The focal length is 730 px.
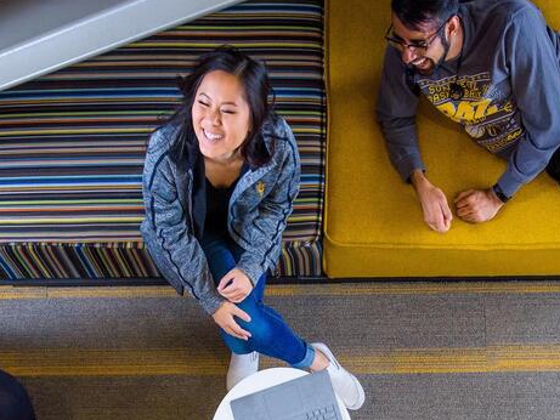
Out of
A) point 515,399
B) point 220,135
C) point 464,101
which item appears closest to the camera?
point 220,135

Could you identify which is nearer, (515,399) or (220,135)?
(220,135)

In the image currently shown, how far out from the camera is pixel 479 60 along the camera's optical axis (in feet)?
6.28

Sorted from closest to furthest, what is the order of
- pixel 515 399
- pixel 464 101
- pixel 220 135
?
pixel 220 135
pixel 464 101
pixel 515 399

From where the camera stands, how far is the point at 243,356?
7.78ft

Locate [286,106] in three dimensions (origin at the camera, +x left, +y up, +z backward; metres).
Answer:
(-0.02, 0.33, -2.32)

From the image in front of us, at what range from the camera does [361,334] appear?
2.52 metres

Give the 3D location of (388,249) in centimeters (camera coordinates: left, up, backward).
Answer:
(-33, -12, -225)

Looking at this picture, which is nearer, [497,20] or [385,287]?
[497,20]

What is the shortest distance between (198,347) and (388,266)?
723 mm

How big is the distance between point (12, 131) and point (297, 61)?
0.94 meters

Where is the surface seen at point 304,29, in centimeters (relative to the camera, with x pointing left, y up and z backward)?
(-8, 59, -240)

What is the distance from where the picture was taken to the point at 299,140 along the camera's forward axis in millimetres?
2282

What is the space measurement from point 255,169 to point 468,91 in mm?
635

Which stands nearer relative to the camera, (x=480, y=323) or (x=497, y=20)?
(x=497, y=20)

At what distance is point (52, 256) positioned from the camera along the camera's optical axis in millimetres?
2350

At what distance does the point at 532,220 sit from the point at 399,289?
21.8 inches

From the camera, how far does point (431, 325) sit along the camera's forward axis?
8.30 feet

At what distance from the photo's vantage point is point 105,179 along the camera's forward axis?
7.46 feet

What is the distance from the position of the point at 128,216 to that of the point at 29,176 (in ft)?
1.12

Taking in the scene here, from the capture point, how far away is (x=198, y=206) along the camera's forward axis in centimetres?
197

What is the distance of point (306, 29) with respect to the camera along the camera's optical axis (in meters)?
2.40

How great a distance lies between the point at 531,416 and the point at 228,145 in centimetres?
145
